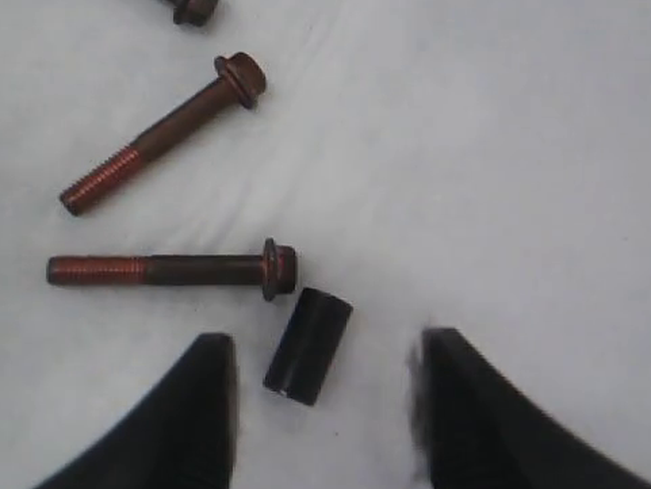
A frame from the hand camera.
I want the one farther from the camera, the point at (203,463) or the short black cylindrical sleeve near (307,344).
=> short black cylindrical sleeve near (307,344)
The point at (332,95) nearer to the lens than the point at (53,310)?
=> no
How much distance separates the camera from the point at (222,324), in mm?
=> 218
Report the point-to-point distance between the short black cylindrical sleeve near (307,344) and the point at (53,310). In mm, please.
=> 78
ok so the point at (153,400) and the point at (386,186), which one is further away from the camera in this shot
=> point at (386,186)
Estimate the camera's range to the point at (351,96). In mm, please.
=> 238
